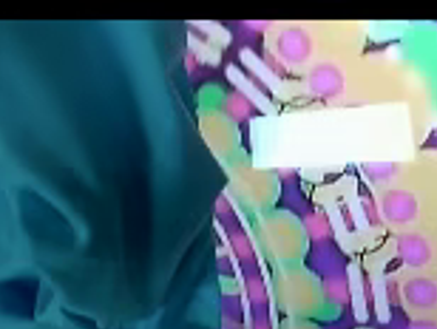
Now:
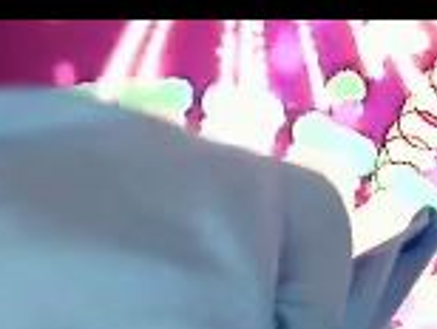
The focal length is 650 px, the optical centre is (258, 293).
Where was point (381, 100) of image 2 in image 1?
out of view
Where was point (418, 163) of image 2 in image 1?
out of view
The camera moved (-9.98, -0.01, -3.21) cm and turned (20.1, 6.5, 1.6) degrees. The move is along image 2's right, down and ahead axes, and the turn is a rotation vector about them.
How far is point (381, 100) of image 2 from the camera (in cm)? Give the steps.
In image 1: out of view, so can't triangulate
Depth ≈ 39.4 cm
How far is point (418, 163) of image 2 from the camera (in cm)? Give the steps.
In image 1: out of view, so can't triangulate
Depth ≈ 38.6 cm
